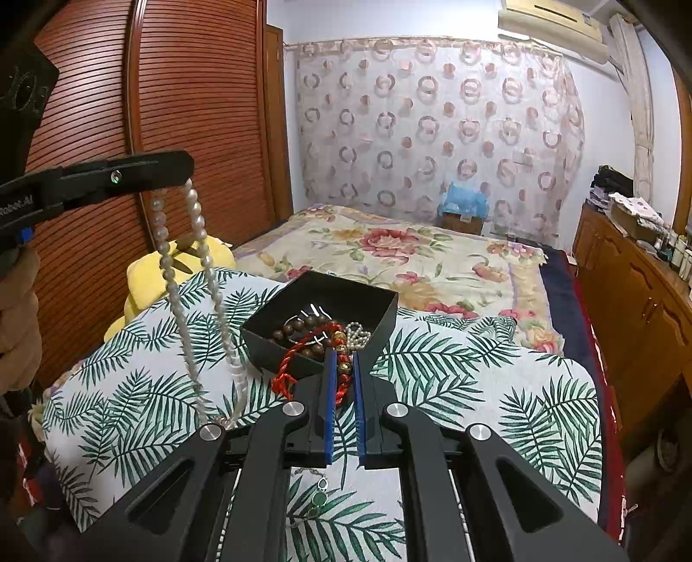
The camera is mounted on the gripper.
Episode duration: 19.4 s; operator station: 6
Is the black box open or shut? It is open
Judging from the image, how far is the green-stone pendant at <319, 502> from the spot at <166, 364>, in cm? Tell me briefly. Estimated: 25.7 centimetres.
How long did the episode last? 19.4 s
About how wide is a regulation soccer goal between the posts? About 7.32 metres (24 feet)
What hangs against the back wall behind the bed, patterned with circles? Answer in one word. Curtain
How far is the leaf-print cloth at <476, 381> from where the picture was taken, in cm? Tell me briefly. Around 25.3 centimetres.
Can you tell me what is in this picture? A bedroom where a black box of beaded jewelry sits on a leaf-print cloth on a bed, with gripper jaws in front and another gripper on the left holding a string of pearly beads.
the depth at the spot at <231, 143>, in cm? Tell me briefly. Roughly 99.0 centimetres.
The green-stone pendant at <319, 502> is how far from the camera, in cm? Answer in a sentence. It's roughly 16.4 centimetres from the lens.
